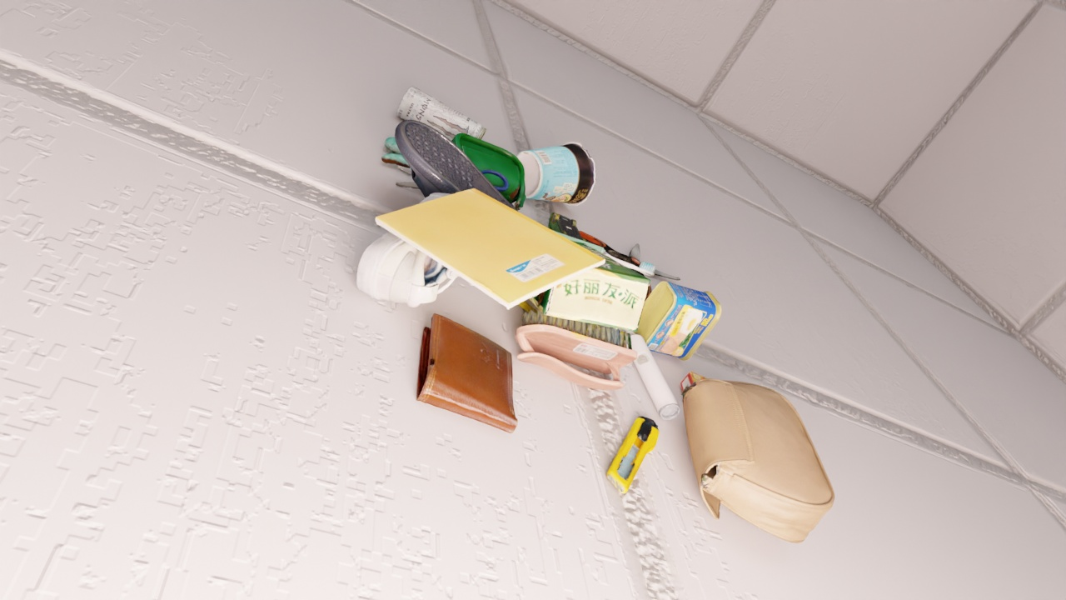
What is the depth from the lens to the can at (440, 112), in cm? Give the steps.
Opposite edges: (401, 99), (481, 139)
True size parallel to the image plane ≈ 15.1 cm
Size in pixels = √((481 - 401)² + (139 - 99)²) = 89 px
Focal length ≈ 760 px
Distance from the camera = focal length · true size / size in pixels = 760 · 15.1 / 89 = 128.9 cm
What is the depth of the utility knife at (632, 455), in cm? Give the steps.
Opposite edges: (652, 419), (614, 485)
True size parallel to the image plane ≈ 8.2 cm
Size in pixels = √((652 - 614)² + (485 - 419)²) = 76 px
Distance from the camera = focal length · true size / size in pixels = 760 · 8.2 / 76 = 82.0 cm
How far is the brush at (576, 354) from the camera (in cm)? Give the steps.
Opposite edges: (516, 330), (634, 360)
True size parallel to the image plane ≈ 14.1 cm
Size in pixels = √((634 - 516)² + (360 - 330)²) = 122 px
Distance from the camera = focal length · true size / size in pixels = 760 · 14.1 / 122 = 87.8 cm
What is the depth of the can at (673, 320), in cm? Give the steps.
Opposite edges: (644, 304), (716, 324)
True size parallel to the image plane ≈ 10.3 cm
Size in pixels = √((716 - 644)² + (324 - 304)²) = 75 px
Distance from the camera = focal length · true size / size in pixels = 760 · 10.3 / 75 = 104.4 cm
